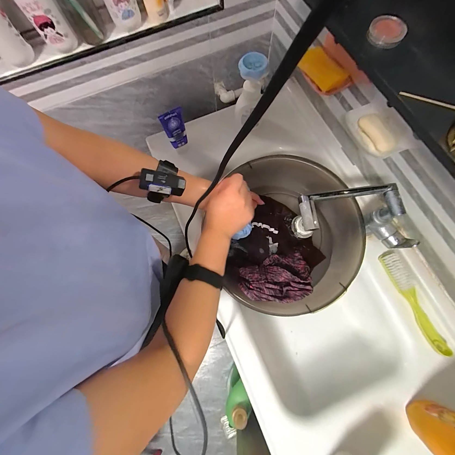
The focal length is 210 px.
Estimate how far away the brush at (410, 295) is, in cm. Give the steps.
Opposite edges: (386, 251), (449, 356)
True size parallel to the image plane ≈ 28.8 cm
Size in pixels = sqrt((449 - 386)^2 + (356 - 251)^2) = 122 px
Distance from the camera = focal length * true size / size in pixels = 210 * 28.8 / 122 = 49.6 cm
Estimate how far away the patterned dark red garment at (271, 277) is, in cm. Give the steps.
Opposite edges: (238, 277), (311, 277)
True size parallel to the image plane ≈ 18.1 cm
Size in pixels = 311 - 238 = 73 px
Distance from the camera = focal length * true size / size in pixels = 210 * 18.1 / 73 = 52.1 cm
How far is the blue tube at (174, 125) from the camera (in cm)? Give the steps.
Opposite edges: (168, 111), (185, 145)
True size parallel to the image plane ≈ 9.9 cm
Size in pixels = sqrt((185 - 168)^2 + (145 - 111)^2) = 38 px
Distance from the camera = focal length * true size / size in pixels = 210 * 9.9 / 38 = 54.7 cm
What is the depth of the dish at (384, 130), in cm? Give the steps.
Opposite edges: (356, 140), (404, 121)
True size parallel to the image plane ≈ 11.1 cm
Size in pixels = sqrt((404 - 356)^2 + (140 - 121)^2) = 52 px
Distance from the camera = focal length * true size / size in pixels = 210 * 11.1 / 52 = 44.8 cm
